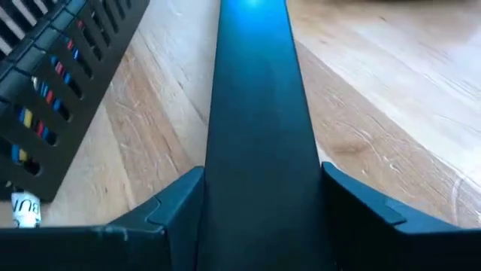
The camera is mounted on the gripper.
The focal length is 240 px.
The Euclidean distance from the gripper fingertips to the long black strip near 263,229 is 30 mm.
